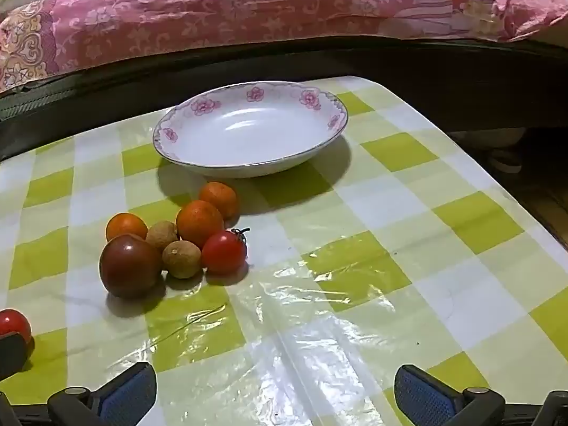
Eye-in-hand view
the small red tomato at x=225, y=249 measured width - 3 cm.
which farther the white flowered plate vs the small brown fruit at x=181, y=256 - The white flowered plate.
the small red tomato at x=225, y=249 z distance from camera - 25 cm.
